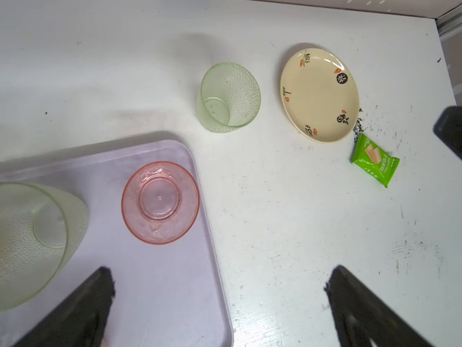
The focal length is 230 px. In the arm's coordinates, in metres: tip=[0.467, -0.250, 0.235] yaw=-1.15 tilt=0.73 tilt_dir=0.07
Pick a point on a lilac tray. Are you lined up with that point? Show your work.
Lilac tray: at (169, 317)
Where the gripper would land if lowered straight down: (167, 223)
Gap right in the picture ≈ 0.008 m
Gap up in the picture ≈ -0.102 m
Picture right, in the arm's axes = (cos(yaw), sin(yaw)) = (cos(-1.15), sin(-1.15)) = (0.408, -0.913)
Picture up, in the arm's axes = (-sin(yaw), cos(yaw)) = (0.913, 0.408)
Move = gap right × picture right + gap up × picture up = 0.008 × (0.408, -0.913) + (-0.102) × (0.913, 0.408) = (-0.090, -0.049) m
Target = tip + move = (0.467, -0.250) + (-0.090, -0.049) = (0.377, -0.299) m
Length of the move = √((-0.090)² + (-0.049)²) = 0.102 m
Lined up (within 0.02 m)? 0.102 ≥ 0.02, so no
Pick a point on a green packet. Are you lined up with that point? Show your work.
Green packet: at (371, 158)
Where the gripper would land if lowered straight down: (167, 223)
Gap right in the picture ≈ 0.327 m
Gap up in the picture ≈ 0.088 m
Picture right, in the arm's axes = (cos(yaw), sin(yaw)) = (cos(-1.15), sin(-1.15)) = (0.408, -0.913)
Picture up, in the arm's axes = (-sin(yaw), cos(yaw)) = (0.913, 0.408)
Move = gap right × picture right + gap up × picture up = 0.327 × (0.408, -0.913) + 0.088 × (0.913, 0.408) = (0.214, -0.263) m
Target = tip + move = (0.467, -0.250) + (0.214, -0.263) = (0.681, -0.513) m
Length of the move = √(0.214² + (-0.263)²) = 0.339 m
Lined up (within 0.02 m)? 0.339 ≥ 0.02, so no
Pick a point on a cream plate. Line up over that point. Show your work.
Cream plate: at (319, 88)
Where the gripper would land if lowered straight down: (167, 223)
Gap right in the picture ≈ 0.244 m
Gap up in the picture ≈ 0.200 m
Picture right, in the arm's axes = (cos(yaw), sin(yaw)) = (cos(-1.15), sin(-1.15)) = (0.408, -0.913)
Picture up, in the arm's axes = (-sin(yaw), cos(yaw)) = (0.913, 0.408)
Move = gap right × picture right + gap up × picture up = 0.244 × (0.408, -0.913) + 0.200 × (0.913, 0.408) = (0.282, -0.141) m
Target = tip + move = (0.467, -0.250) + (0.282, -0.141) = (0.749, -0.391) m
Length of the move = √(0.282² + (-0.141)²) = 0.315 m
Lined up already (within 0.02 m)? 0.315 ≥ 0.02, so no
